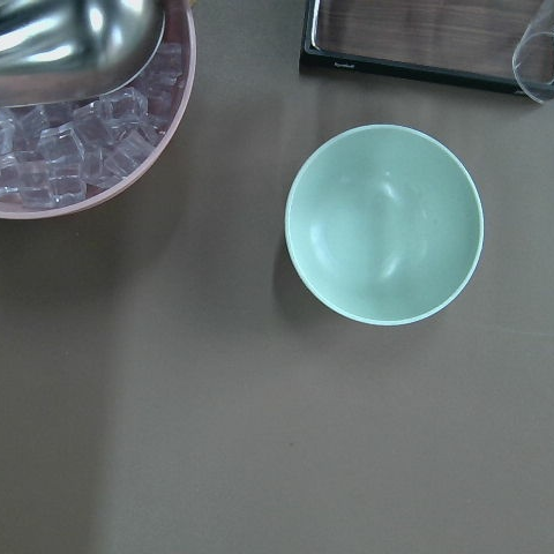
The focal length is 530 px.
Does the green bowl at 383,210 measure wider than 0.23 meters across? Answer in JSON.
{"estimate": false}
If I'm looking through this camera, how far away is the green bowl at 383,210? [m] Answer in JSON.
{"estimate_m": 0.403}
